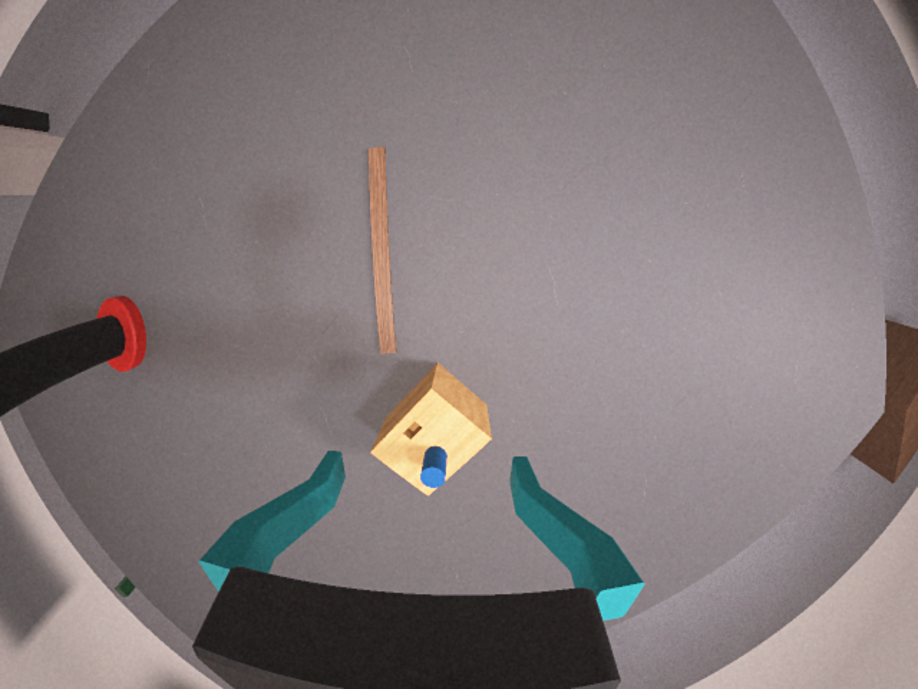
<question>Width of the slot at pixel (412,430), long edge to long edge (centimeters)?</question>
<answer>0.8</answer>
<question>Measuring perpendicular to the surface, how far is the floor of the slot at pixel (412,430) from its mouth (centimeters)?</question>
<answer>1.3</answer>
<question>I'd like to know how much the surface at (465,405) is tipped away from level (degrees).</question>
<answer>90</answer>
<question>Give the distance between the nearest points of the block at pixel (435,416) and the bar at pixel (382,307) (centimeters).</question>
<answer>3.2</answer>
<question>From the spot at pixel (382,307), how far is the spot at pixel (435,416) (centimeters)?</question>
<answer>10.5</answer>
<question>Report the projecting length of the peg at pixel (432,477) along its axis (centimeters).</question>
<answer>3.0</answer>
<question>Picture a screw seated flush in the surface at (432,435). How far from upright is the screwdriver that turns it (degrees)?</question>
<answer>0</answer>
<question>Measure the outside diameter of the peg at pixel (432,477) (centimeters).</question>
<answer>1.7</answer>
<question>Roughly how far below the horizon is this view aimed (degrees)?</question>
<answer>76</answer>
